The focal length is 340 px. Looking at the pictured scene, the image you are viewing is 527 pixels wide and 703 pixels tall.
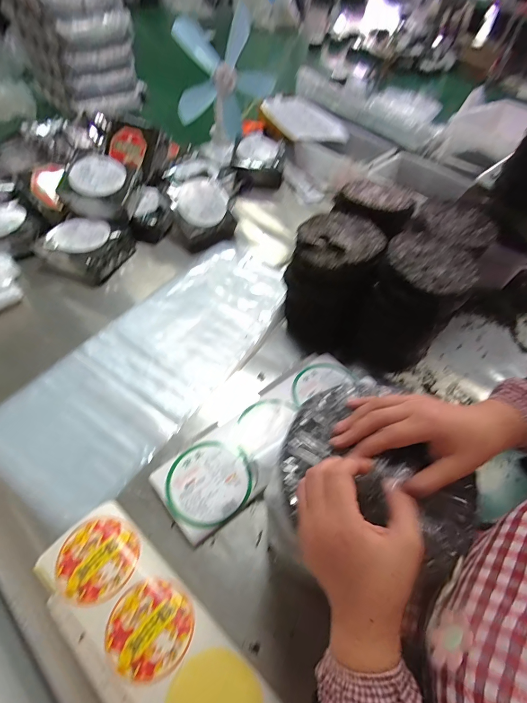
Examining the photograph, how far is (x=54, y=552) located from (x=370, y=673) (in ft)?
1.94

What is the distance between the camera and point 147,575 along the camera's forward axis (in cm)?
57.2

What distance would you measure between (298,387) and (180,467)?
31.8cm

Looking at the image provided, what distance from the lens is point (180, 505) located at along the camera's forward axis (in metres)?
0.63

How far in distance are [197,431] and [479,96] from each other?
89.27 inches

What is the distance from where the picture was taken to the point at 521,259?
0.95 m

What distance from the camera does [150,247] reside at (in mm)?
1137

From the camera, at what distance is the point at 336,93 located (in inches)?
57.98

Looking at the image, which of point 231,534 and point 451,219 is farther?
point 451,219

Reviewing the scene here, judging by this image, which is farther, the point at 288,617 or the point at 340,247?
the point at 340,247

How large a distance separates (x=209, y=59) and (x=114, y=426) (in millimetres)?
1255

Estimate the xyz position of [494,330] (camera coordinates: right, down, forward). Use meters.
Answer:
(0.690, -0.055, 0.982)

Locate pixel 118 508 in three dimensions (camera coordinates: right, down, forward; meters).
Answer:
(-0.279, 0.309, 0.649)

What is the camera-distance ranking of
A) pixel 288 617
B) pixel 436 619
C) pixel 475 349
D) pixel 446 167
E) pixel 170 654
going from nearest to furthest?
pixel 436 619 < pixel 170 654 < pixel 288 617 < pixel 475 349 < pixel 446 167

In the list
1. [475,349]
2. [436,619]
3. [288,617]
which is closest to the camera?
[436,619]

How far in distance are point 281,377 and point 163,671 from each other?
1.896 ft

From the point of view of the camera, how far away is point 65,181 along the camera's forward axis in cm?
105.8

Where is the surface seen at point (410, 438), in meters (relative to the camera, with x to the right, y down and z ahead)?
(0.138, 0.083, 0.303)

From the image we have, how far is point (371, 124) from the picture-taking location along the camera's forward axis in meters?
1.41

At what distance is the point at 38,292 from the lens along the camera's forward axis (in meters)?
0.99

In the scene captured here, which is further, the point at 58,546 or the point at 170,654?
the point at 58,546

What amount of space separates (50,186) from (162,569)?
1.16 metres

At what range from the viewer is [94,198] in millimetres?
1068
